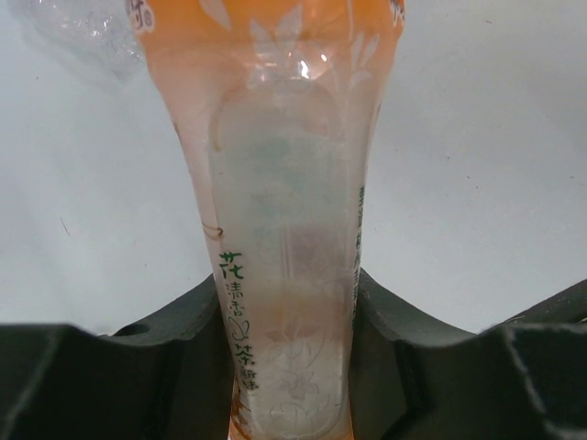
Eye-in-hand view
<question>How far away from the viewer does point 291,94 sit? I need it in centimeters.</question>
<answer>6.3 centimeters</answer>
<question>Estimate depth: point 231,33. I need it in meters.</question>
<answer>0.060 meters</answer>
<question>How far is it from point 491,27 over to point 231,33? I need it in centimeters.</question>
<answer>31.7 centimeters</answer>
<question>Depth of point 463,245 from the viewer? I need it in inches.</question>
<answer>11.6 inches</answer>
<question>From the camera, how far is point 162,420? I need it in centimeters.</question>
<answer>6.6 centimeters</answer>
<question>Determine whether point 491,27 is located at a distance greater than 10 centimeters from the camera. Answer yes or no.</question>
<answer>Yes</answer>
